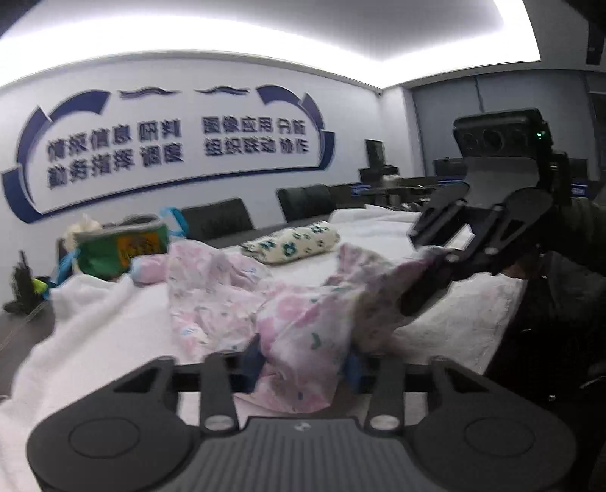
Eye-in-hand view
Looking at this photo, what's the depth of the pale wall seen at (235, 76)?
Answer:
2.60 m.
I need the actual distance from the surface at (250, 84) to the rolled patterned cloth seen at (293, 242), not the on-screen one.
Answer:
3.15 m.
